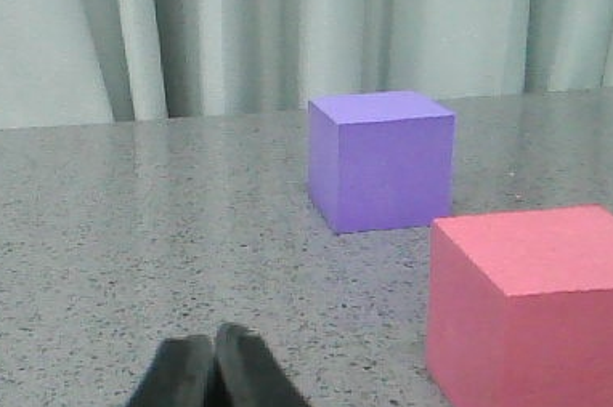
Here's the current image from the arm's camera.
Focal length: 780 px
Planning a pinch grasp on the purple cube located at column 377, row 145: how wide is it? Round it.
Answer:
approx. 3 inches
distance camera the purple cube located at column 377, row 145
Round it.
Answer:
approx. 16 inches
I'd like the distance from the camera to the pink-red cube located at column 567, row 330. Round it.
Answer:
approx. 9 inches
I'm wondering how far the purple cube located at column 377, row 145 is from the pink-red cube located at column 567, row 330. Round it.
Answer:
approx. 7 inches
